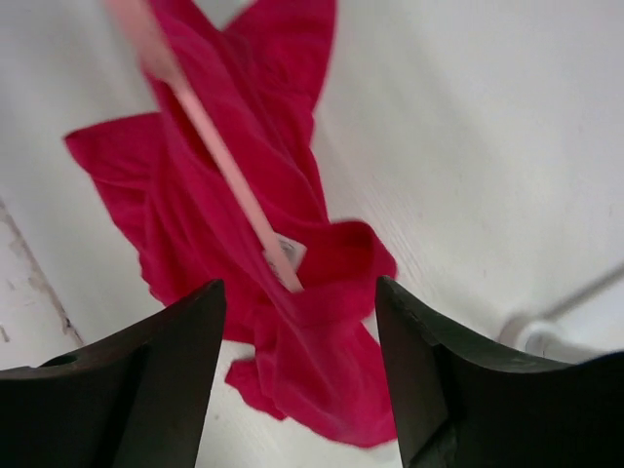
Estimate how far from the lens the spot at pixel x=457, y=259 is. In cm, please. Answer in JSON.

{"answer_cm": 39.2}

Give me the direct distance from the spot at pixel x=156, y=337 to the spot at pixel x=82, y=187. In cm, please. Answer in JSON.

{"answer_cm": 35.9}

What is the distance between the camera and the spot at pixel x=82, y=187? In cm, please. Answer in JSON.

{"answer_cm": 38.1}

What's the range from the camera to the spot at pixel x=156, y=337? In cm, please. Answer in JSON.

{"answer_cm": 8.8}

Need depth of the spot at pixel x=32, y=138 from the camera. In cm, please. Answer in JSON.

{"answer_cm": 38.3}

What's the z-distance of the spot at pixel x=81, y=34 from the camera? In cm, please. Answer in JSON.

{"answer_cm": 39.5}

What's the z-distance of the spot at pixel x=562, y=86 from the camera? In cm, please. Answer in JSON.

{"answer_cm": 41.4}

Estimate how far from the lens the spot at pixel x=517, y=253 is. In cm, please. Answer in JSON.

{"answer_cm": 39.5}

